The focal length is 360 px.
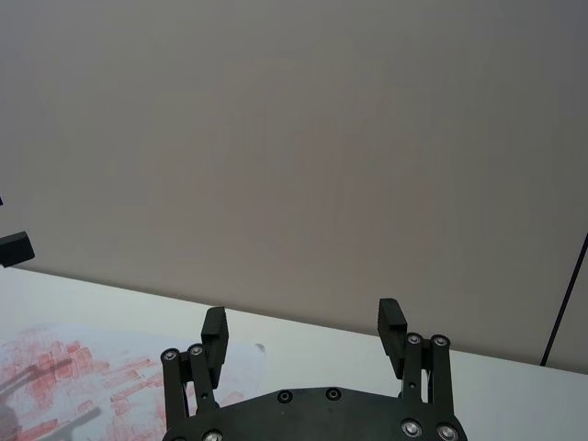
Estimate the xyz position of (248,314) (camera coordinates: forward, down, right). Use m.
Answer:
(0.454, 0.118, -0.058)

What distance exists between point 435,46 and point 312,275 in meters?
0.26

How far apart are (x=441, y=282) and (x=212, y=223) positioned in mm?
261

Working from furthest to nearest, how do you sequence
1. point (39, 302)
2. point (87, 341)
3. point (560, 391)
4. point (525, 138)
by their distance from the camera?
point (39, 302)
point (87, 341)
point (560, 391)
point (525, 138)

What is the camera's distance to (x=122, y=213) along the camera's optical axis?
0.46m

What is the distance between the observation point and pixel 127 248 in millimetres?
478

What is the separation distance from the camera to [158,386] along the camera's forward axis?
358 millimetres

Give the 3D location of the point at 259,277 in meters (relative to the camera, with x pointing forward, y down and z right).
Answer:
(0.439, 0.069, -0.043)

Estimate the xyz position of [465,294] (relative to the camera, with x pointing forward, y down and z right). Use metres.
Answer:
(0.368, 0.075, 0.174)

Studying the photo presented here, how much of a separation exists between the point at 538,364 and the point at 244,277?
1.094 feet

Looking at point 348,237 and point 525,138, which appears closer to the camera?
point 525,138

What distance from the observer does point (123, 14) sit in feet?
1.18

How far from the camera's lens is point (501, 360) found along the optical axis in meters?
0.38

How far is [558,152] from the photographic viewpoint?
11.55 inches

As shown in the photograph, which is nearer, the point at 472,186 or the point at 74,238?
the point at 472,186

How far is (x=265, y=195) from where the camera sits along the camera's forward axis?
392 mm

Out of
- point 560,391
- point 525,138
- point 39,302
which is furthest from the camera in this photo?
point 39,302

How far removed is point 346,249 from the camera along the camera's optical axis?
1.275ft

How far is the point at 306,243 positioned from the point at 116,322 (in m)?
0.25

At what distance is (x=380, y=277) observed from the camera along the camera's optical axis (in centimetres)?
39.0

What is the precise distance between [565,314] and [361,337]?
7.93 inches

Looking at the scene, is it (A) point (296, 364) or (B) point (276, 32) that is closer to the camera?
(B) point (276, 32)

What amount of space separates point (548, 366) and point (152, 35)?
20.70 inches
